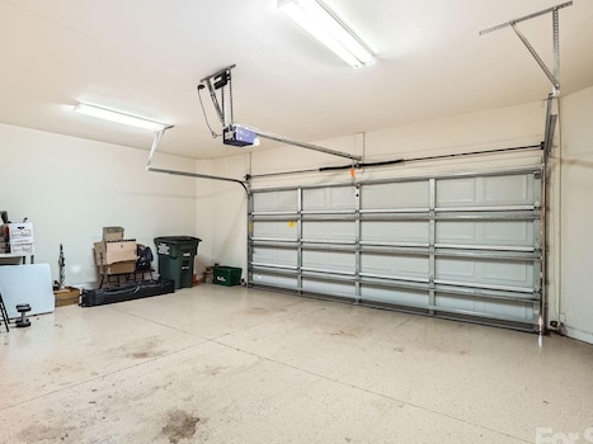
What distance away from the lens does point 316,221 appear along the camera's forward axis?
20.8 ft

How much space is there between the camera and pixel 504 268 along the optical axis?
4766mm

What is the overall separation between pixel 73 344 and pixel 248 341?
188cm

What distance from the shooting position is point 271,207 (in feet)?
22.7

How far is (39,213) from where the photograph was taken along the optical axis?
17.1ft

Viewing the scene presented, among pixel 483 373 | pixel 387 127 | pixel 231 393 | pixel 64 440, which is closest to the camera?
pixel 64 440

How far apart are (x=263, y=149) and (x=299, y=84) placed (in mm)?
3270

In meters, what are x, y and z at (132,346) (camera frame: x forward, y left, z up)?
(3.49, 1.73, -1.31)

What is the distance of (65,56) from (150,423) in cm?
313

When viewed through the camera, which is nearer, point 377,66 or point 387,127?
point 377,66

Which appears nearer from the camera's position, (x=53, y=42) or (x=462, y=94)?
(x=53, y=42)

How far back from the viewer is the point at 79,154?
226 inches

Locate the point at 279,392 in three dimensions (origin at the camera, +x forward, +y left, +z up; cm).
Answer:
(264, 14, -130)

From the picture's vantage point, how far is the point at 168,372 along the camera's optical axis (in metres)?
2.91

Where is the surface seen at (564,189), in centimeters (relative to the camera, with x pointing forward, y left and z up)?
(441, -304, 36)

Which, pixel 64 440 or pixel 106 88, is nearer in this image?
pixel 64 440

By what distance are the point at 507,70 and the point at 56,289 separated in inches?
258

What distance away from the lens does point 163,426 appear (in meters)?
2.11

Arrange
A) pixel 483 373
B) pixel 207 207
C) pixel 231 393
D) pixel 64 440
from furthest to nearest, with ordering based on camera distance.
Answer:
1. pixel 207 207
2. pixel 483 373
3. pixel 231 393
4. pixel 64 440

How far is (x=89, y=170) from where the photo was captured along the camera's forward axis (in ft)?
19.3

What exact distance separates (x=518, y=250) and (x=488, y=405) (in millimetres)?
2617

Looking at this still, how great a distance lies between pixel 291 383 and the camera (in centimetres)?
281

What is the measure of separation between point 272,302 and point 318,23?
4.31m
